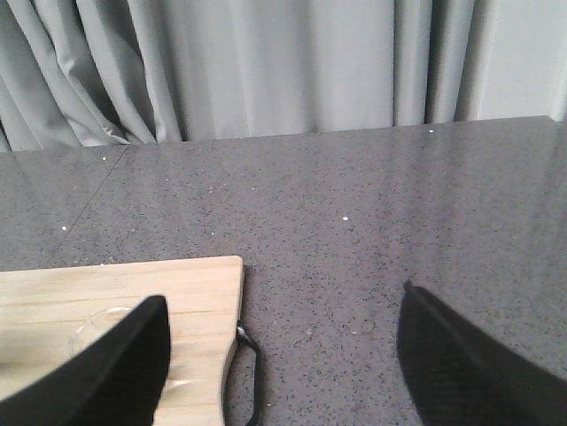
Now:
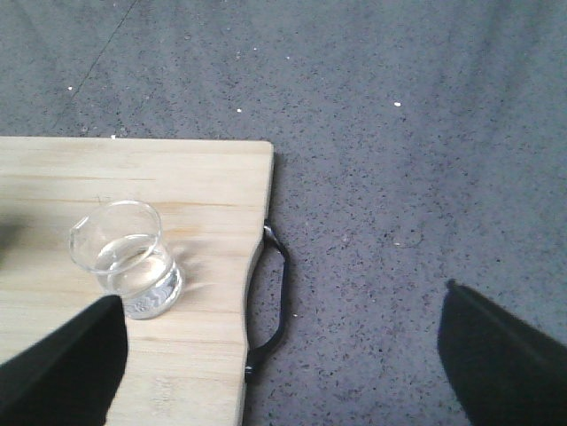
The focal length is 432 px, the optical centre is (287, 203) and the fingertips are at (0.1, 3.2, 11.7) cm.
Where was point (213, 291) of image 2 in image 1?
[193, 387]
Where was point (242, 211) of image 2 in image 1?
[217, 315]
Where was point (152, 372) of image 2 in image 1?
out of view
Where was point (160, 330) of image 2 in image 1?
out of view
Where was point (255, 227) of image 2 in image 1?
[229, 328]
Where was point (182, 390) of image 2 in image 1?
out of view
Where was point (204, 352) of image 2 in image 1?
out of view
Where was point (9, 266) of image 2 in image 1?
[8, 381]
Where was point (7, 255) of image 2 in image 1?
[6, 372]
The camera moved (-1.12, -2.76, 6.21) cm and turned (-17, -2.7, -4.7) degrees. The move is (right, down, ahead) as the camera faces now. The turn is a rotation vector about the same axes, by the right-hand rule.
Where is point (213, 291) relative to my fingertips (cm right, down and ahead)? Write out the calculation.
Match in image 1: (193, 387)
Lens distortion: small
Without the rotation = (193, 387) rotated by (17, 2.7, 4.7) degrees = (212, 241)
Shift in y = 241 - 291 = -50 px
Pixels from centre = 241 - 203 = 38 px
Depth = (focal length * move down - pixels from centre * move ahead) / shift = (432 * (-2.76) - 38 * 6.21) / (-50) = (-1192.32 - 235.98) / (-50) = -1428.3 / (-50) = 28.6 cm
Right of the camera = (x - centre x) * depth / focal length = (213 - 287) * 28.6 / 432 = -4.9 cm
Down from the camera = (y - centre y) * depth / focal length = (291 - 203) * 28.6 / 432 = 5.8 cm
Offset = (right, down, depth) - fingertips = (-4.9, 5.8, 28.6) - (0.1, 3.2, 11.7) = (-5.0, 2.6, 16.9) cm
Between the fingers? no
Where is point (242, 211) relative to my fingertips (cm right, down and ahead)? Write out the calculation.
Match in image 1: (217, 315)
Lens distortion: small
Without the rotation = (217, 315) rotated by (17, 2.7, 4.7) degrees = (236, 179)
Shift in y = 179 - 211 = -32 px
Pixels from centre = 179 - 203 = -24 px
Depth = (focal length * move down - pixels from centre * move ahead) / shift = (432 * (-2.76) - (-24) * 6.21) / (-32) = (-1192.32 - (-149.04)) / (-32) = -1043.28 / (-32) = 32.6 cm
Right of the camera = (x - centre x) * depth / focal length = (242 - 287) * 32.6 / 432 = -3.4 cm
Down from the camera = (y - centre y) * depth / focal length = (211 - 203) * 32.6 / 432 = 0.6 cm
Offset = (right, down, depth) - fingertips = (-3.4, 0.6, 32.6) - (0.1, 3.2, 11.7) = (-3.5, -2.6, 20.9) cm
Between the fingers? no
